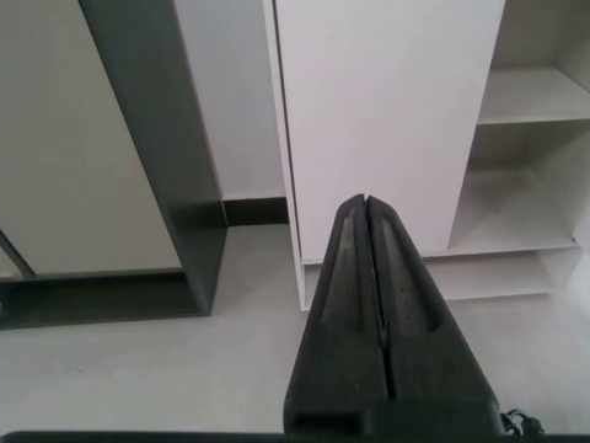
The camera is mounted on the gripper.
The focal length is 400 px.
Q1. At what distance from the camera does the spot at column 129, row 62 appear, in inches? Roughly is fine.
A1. 15 in

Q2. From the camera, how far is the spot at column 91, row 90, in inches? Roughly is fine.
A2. 14 in

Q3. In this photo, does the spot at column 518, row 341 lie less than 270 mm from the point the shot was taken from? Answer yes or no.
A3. No

